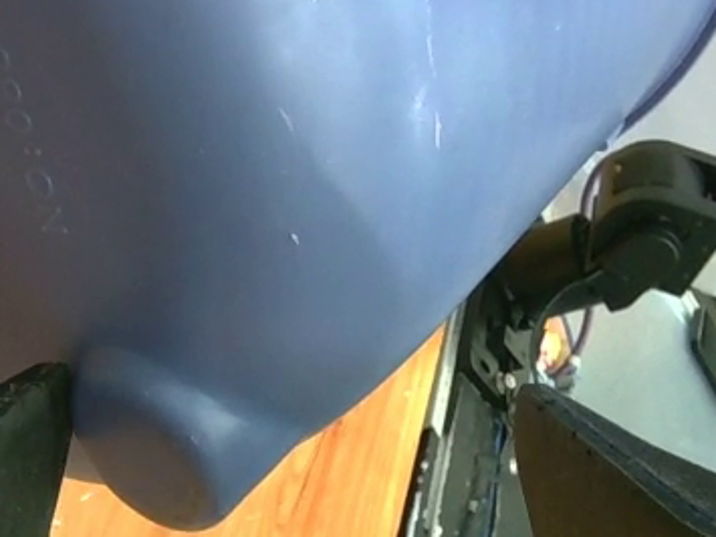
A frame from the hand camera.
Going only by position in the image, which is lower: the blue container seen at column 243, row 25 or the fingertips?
the fingertips
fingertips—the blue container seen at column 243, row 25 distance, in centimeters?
7 cm
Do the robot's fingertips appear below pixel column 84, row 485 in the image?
no
